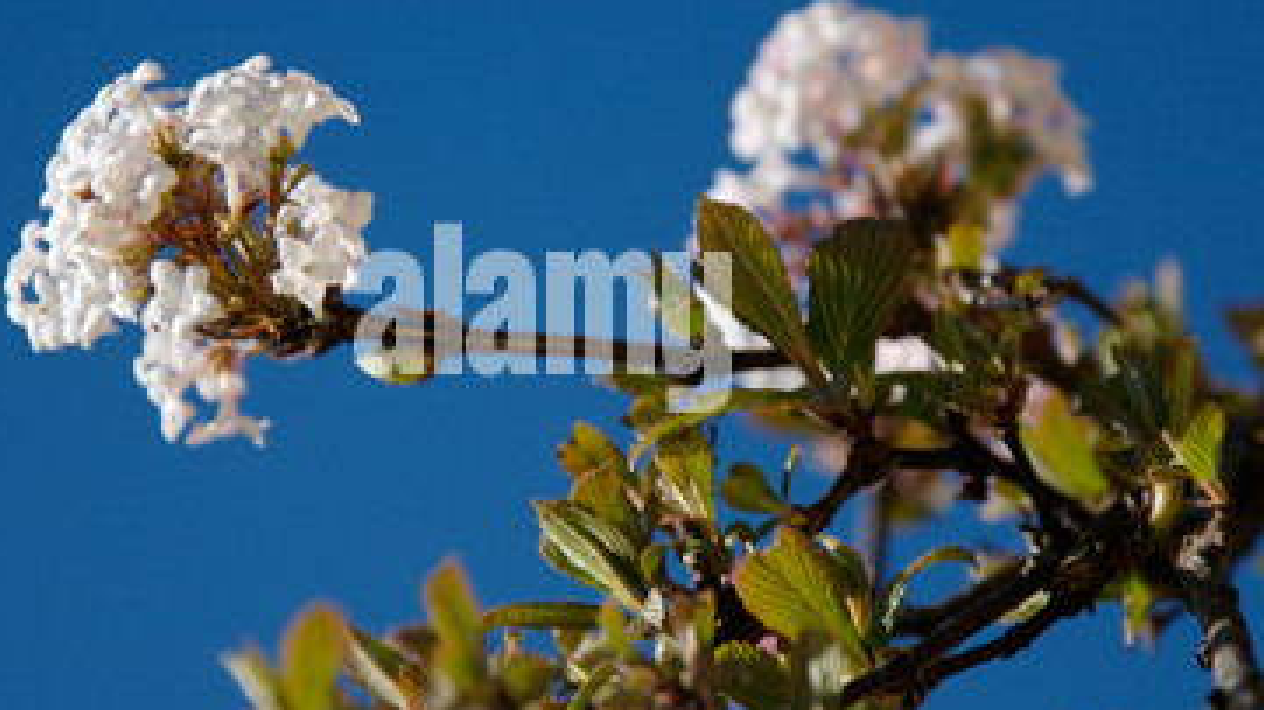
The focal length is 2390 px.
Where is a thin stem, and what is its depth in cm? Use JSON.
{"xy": [561, 348], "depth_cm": 42.6}
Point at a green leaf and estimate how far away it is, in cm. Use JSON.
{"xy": [754, 281], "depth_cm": 41.6}
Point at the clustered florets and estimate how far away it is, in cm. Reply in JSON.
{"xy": [190, 232], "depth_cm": 43.7}
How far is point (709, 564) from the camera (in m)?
0.414
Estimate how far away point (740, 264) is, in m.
0.414
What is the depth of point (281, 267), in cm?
43.5
